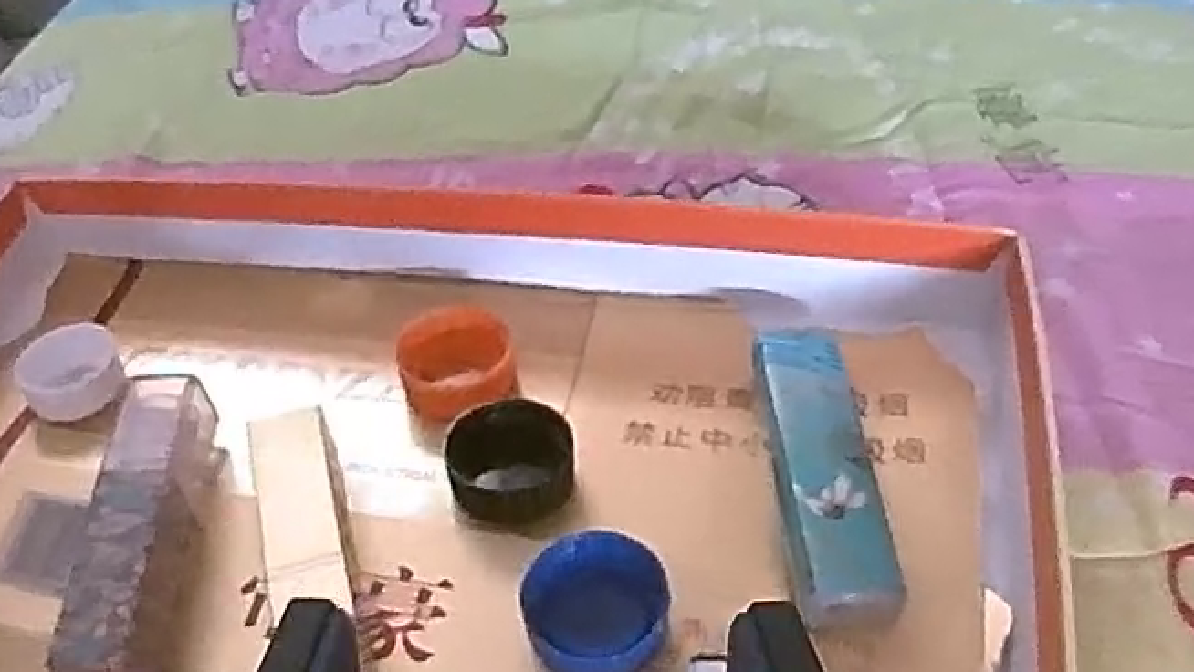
> Is the black cap seen at <504, 451> less broad than 19mm? Yes or no?
No
> When the black cap seen at <504, 451> is moved to the blue cap seen at <596, 599>, is the motion up or down in the image?
Down
